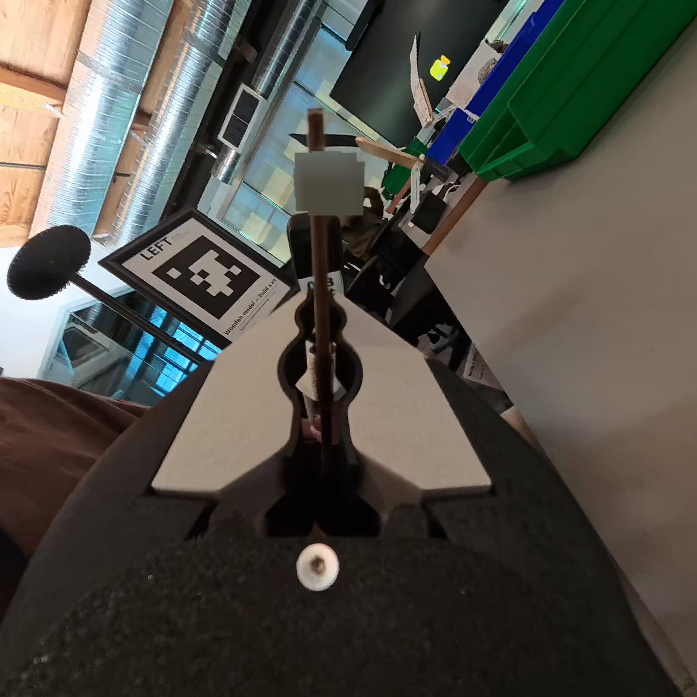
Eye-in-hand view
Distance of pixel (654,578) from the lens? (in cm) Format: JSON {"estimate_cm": 13.4}
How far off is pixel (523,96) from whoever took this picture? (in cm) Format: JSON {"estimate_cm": 37.1}
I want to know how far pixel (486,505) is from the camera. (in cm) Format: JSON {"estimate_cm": 6.5}
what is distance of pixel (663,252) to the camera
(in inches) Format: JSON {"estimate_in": 8.5}
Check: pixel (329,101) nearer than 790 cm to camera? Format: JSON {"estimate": true}
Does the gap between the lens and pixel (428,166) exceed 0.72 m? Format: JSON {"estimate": true}
